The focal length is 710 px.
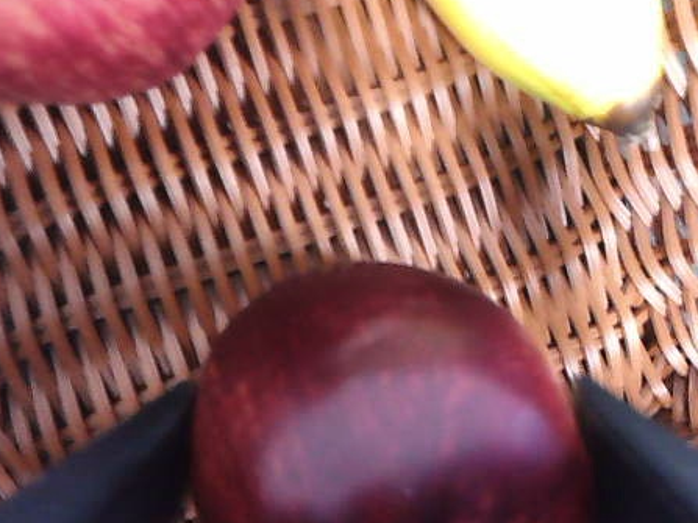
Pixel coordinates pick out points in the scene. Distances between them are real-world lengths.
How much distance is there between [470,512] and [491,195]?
80 millimetres

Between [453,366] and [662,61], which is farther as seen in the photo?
[662,61]

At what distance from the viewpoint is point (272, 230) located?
0.148 metres

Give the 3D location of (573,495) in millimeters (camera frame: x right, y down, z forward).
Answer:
(30, 31, 94)

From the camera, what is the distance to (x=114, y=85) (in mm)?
102

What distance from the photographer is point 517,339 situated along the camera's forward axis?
0.334ft

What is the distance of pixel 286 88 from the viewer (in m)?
0.144

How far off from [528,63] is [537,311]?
59 mm

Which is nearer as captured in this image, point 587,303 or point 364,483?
point 364,483

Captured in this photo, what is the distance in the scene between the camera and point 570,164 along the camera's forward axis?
0.152 m

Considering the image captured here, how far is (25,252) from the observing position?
0.141 meters

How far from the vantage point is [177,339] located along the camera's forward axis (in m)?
0.146

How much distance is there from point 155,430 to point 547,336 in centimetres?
8.7

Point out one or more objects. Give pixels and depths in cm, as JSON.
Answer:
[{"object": "plum", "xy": [391, 451], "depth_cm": 8.7}, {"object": "wicker basket", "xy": [391, 164], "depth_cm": 14.9}]

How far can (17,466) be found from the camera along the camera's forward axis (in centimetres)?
14.2

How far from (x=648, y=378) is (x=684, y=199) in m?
0.044

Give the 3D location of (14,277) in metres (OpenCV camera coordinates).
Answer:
(-0.064, 0.003, 0.141)

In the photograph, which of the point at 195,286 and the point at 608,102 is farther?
the point at 195,286
